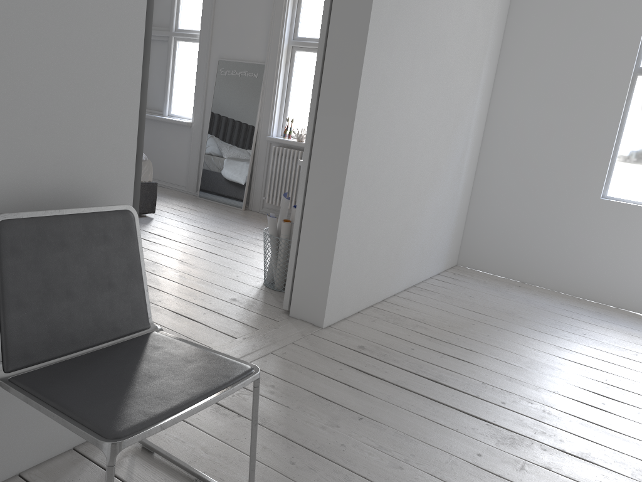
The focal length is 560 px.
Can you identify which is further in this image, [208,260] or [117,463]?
[208,260]

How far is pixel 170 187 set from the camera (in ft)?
21.9

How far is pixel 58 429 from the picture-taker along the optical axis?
1683mm

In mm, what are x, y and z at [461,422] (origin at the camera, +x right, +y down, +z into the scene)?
(568, 741, 2253)

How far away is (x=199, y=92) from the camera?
20.6ft

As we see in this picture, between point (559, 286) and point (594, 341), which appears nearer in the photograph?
point (594, 341)

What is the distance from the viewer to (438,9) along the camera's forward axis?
332 cm

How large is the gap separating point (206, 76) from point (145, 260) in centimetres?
311

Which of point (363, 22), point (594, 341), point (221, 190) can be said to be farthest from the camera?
point (221, 190)

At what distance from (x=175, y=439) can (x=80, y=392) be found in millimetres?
719

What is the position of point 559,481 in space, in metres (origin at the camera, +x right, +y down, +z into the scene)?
(0.83, 0.85, 1.94)

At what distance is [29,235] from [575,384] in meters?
2.55

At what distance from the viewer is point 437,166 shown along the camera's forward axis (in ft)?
12.9

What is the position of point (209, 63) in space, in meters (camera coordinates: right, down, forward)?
(-1.24, -1.95, 6.17)

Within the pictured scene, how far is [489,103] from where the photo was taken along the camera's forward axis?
4.64 meters

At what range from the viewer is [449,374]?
2.67 metres

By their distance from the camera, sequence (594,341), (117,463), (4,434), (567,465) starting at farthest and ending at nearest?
(594,341), (567,465), (117,463), (4,434)

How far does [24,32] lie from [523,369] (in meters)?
2.60

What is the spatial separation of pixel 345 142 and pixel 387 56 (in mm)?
526

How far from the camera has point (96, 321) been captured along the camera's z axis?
147cm

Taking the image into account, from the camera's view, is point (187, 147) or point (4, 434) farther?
point (187, 147)

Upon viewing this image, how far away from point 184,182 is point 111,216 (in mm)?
5211

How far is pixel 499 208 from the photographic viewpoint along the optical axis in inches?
185
